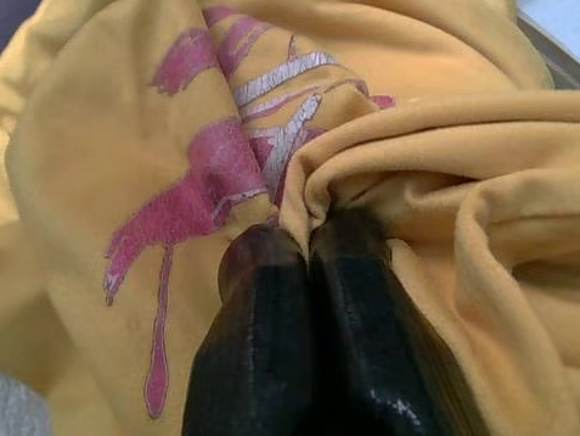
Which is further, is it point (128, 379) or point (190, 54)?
point (190, 54)

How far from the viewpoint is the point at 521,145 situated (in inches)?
3.55

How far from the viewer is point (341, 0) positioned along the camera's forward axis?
0.478ft

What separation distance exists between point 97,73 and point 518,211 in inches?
4.24

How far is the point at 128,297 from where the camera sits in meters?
0.101

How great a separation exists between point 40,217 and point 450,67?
0.357ft

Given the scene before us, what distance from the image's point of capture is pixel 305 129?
0.361ft

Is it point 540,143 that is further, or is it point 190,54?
point 190,54

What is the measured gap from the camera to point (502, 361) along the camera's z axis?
76 millimetres

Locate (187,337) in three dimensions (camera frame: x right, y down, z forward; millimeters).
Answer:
(-20, 23, 94)

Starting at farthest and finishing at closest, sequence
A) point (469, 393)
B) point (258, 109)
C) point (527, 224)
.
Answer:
point (258, 109) > point (527, 224) > point (469, 393)

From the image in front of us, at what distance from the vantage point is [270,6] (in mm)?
147

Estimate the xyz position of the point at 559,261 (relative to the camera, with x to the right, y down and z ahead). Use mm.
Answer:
(50, 8, 93)

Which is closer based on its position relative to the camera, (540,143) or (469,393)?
(469,393)

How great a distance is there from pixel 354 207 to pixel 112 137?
0.067 m

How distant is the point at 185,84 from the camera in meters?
0.125

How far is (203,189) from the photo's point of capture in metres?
0.112

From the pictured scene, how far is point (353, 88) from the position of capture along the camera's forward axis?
114 mm

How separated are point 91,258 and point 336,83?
0.227 feet

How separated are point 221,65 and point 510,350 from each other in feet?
0.322

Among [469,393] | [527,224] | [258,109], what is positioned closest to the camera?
[469,393]

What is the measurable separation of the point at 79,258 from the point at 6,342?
0.107 feet

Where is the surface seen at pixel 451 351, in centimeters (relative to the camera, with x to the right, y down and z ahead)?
(2.2, 1.9, 7.0)
